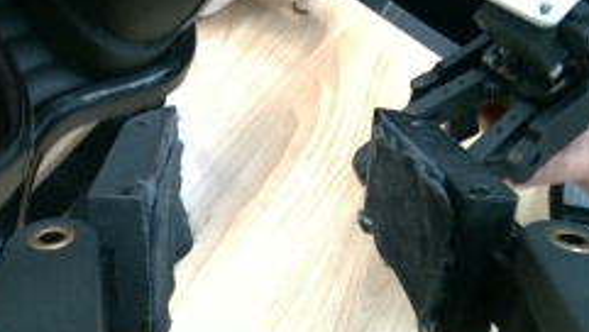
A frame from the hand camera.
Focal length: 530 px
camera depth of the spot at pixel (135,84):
27.9 cm
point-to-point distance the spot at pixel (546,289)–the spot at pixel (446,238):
1.6 cm
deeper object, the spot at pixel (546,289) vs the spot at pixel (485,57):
the spot at pixel (485,57)
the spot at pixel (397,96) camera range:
53.8 cm
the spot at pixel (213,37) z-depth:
47.8 cm
